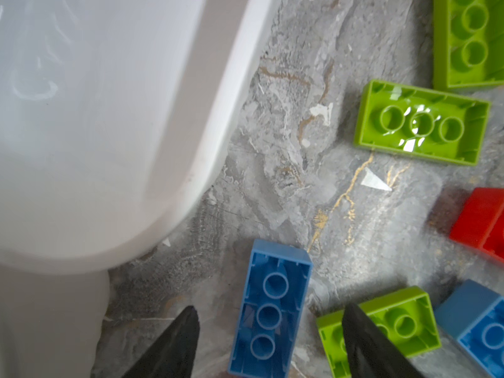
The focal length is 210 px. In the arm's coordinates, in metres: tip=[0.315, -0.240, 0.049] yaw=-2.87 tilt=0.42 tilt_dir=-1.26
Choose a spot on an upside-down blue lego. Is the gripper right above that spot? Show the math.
Upside-down blue lego: pixel (270, 311)
Spot straight below the gripper: (271, 298)
Offset right in the picture ≈ 0.000 m
Offset up in the picture ≈ -0.009 m
Picture right, in the arm's axes = (cos(yaw), sin(yaw)) = (cos(-2.87), sin(-2.87)) = (-0.963, -0.268)
Picture up, in the arm's axes = (-sin(yaw), cos(yaw)) = (0.268, -0.963)
Move = offset right · picture right + offset up · picture up = 0.000 · (-0.963, -0.268) + (-0.009) · (0.268, -0.963) = (-0.002, 0.009) m
New position = tip + move = (0.315, -0.240) + (-0.002, 0.009) = (0.313, -0.231) m
Length of the move = √((-0.002)² + 0.009²) = 0.009 m
Lined up (within 0.02 m)? 0.009 < 0.02, so yes
